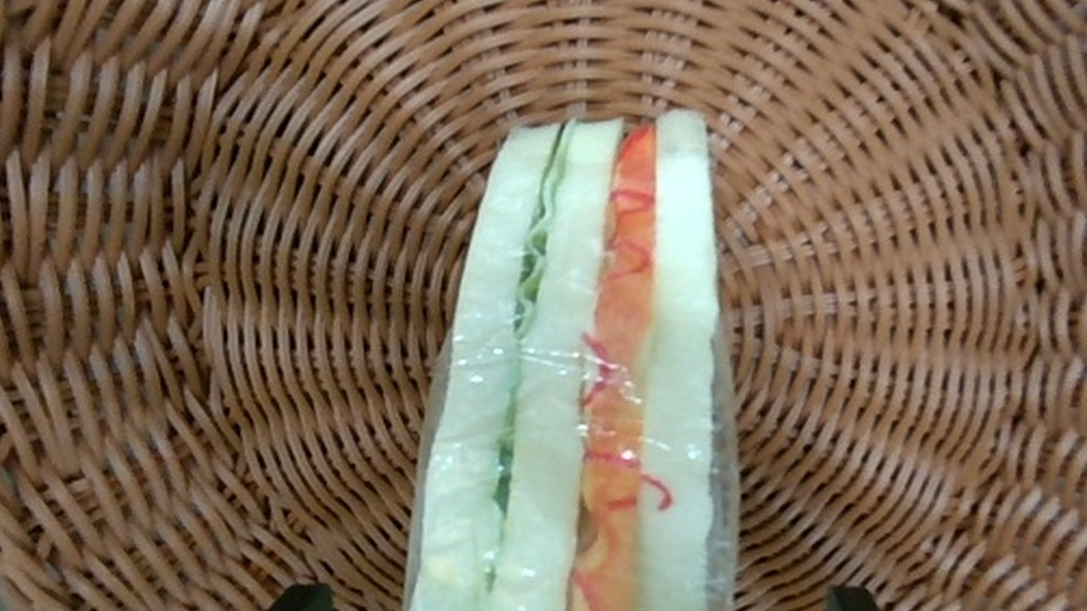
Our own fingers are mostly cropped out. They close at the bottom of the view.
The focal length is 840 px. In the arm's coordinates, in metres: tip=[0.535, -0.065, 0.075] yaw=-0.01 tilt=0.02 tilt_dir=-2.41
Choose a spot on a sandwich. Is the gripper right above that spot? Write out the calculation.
Sandwich: at (579, 495)
Going straight down, the gripper lands at: (586, 601)
Gap right in the image ≈ 0.001 m
Gap up in the image ≈ 0.029 m
Image right, in the arm's axes = (cos(yaw), sin(yaw)) = (cos(-0.01), sin(-0.01)) = (1.000, -0.010)
Image up, in the arm's axes = (-sin(yaw), cos(yaw)) = (0.010, 1.000)
Move = gap right × image right + gap up × image up = 0.001 × (1.000, -0.010) + 0.029 × (0.010, 1.000) = (0.001, 0.029) m
Target = tip + move = (0.535, -0.065) + (0.001, 0.029) = (0.536, -0.036) m
Length of the move = √(0.001² + 0.029²) = 0.029 m
Lined up (within 0.02 m)? 0.029 ≥ 0.02, so no
